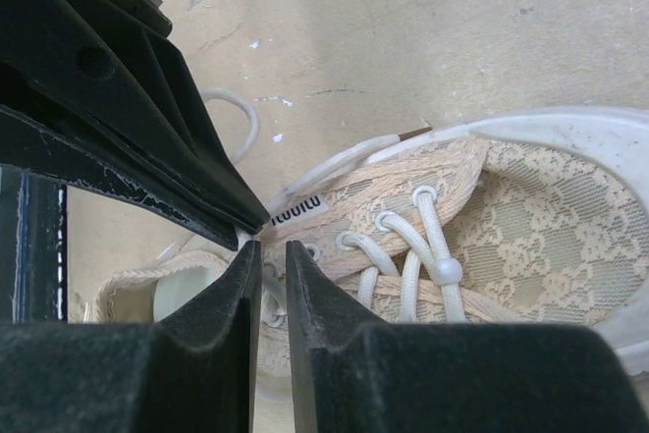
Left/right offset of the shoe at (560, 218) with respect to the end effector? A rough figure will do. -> Right: 9cm.
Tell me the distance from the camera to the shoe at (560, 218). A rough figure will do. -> 13cm.
